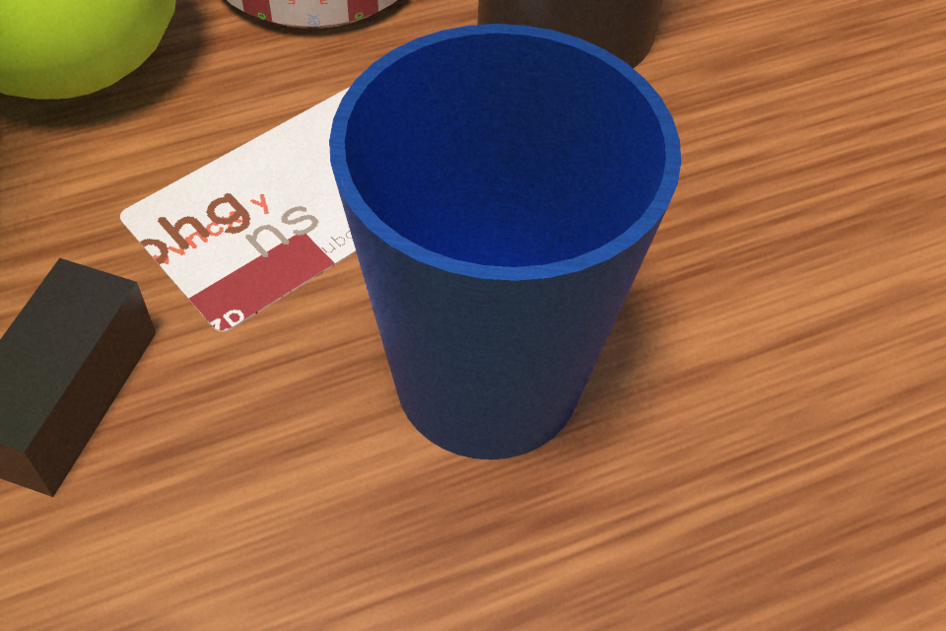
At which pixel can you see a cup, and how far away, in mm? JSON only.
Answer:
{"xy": [506, 193], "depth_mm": 264}

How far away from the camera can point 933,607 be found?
0.252 meters

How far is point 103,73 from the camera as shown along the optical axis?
31.4 centimetres

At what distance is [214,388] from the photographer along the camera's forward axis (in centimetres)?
28.0

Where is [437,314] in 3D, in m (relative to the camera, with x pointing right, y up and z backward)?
(-0.007, 0.000, -0.210)

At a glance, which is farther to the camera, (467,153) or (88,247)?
(88,247)

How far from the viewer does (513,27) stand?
23.2 centimetres

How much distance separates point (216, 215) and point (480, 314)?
5.29 inches

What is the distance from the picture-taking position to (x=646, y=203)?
0.222m

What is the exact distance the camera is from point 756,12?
37.2cm

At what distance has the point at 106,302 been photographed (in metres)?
0.267

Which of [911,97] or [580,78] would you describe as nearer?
[580,78]

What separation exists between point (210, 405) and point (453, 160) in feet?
0.292

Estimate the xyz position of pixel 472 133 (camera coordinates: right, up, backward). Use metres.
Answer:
(0.000, 0.042, -0.250)

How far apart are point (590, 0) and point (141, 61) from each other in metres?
0.135

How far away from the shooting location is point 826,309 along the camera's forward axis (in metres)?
0.300

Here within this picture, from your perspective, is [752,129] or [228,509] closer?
[228,509]

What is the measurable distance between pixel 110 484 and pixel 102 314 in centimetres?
4.1
